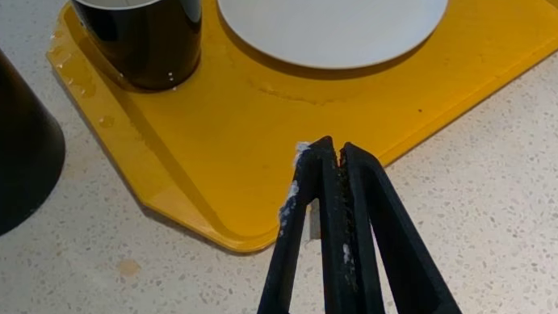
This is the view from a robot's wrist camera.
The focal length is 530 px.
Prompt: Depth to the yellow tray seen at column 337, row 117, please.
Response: Approx. 41.2cm.

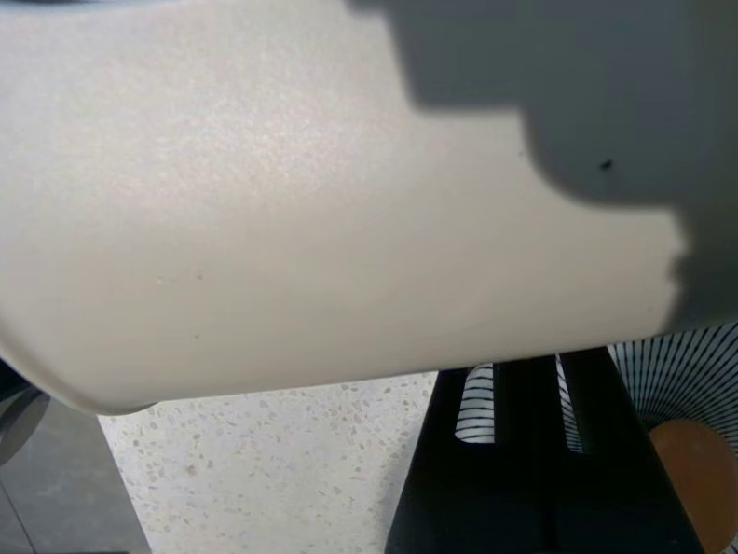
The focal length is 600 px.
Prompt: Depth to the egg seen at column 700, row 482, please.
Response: Approx. 21.1cm.

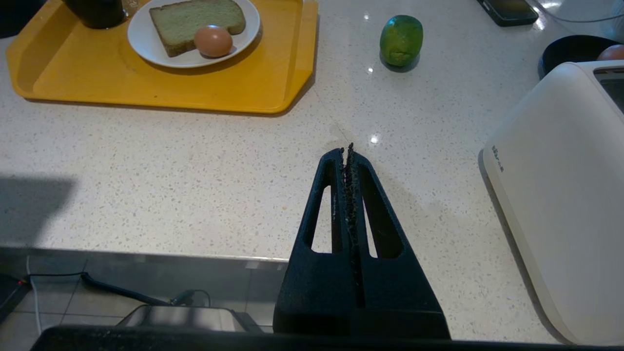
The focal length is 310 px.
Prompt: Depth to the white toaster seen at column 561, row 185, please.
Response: Approx. 26.4cm.

